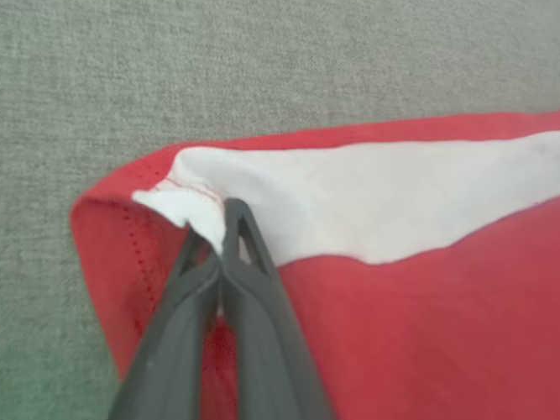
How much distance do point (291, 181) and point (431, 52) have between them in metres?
0.109

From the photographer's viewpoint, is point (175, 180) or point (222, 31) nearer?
point (175, 180)

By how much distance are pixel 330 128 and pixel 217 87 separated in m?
0.041

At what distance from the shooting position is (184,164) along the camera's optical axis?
10.6cm

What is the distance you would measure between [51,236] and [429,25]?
0.184 meters

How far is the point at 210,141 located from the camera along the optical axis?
116mm

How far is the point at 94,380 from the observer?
8.7cm

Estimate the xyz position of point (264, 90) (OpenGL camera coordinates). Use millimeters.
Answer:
(-5, 39, -133)

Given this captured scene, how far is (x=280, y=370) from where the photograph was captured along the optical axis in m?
0.064

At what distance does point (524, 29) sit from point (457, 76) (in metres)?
0.089

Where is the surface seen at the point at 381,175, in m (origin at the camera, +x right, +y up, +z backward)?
(0.032, 0.011, -0.137)

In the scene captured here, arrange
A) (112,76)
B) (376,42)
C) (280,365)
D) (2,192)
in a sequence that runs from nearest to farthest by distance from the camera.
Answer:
(280,365) < (2,192) < (112,76) < (376,42)

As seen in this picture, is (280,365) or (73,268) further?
(73,268)

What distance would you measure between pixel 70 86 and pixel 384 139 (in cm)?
10.4

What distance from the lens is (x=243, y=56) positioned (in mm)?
132

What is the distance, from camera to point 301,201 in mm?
119

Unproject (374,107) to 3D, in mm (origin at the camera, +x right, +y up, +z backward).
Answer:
(34, 38, -157)

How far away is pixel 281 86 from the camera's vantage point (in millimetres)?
137

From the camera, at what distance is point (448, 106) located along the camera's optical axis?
0.592ft

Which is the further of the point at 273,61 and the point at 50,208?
the point at 273,61

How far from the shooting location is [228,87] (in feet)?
0.413

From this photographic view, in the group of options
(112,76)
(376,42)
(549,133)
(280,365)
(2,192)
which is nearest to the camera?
(280,365)

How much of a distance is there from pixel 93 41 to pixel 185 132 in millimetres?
36
